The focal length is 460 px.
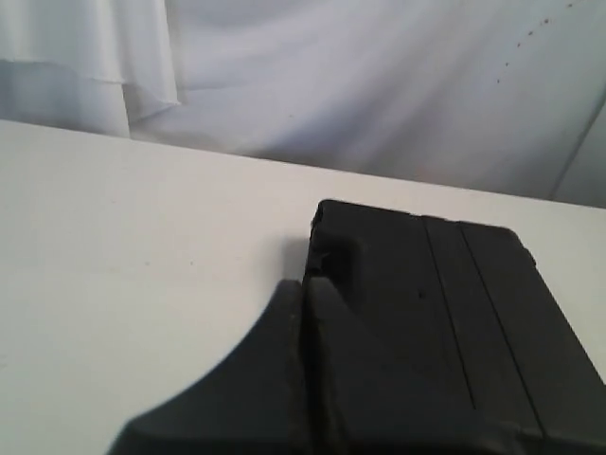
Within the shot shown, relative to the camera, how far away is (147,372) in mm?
353

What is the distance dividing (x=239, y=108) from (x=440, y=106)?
0.37m

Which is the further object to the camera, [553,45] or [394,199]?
[553,45]

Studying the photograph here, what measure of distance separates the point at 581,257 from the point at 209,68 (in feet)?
2.18

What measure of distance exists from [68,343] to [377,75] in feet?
2.13

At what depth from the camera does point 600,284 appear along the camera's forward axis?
53.2 cm

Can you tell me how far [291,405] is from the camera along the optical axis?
2.45 inches

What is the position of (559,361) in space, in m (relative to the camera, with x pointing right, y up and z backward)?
(0.184, -0.110, -0.335)

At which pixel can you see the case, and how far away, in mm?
(445,323), 357 mm

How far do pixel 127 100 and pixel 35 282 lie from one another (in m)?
0.54

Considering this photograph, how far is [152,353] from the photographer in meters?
0.37

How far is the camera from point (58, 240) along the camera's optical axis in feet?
1.59

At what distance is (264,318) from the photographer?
9.4 cm

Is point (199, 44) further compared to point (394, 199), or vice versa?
point (199, 44)

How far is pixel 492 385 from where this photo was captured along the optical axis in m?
0.31

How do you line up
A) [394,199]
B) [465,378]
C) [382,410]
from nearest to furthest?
1. [382,410]
2. [465,378]
3. [394,199]

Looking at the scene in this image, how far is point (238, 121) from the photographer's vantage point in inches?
34.86

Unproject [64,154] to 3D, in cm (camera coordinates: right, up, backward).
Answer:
(-33.4, 7.4, -66.5)
